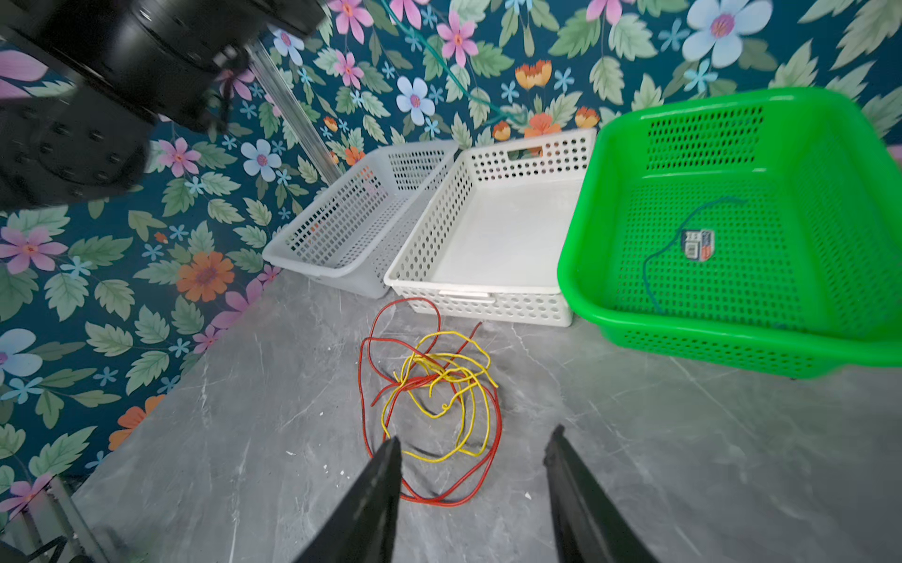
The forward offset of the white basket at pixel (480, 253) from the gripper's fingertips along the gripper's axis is 42 cm.
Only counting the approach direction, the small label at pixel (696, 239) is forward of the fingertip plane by 31 cm.
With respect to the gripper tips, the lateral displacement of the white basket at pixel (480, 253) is 2 cm to the right.
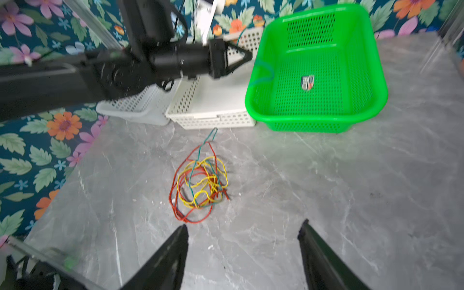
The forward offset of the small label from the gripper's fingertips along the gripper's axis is 41 cm.
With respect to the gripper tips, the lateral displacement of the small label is 18 cm to the right.
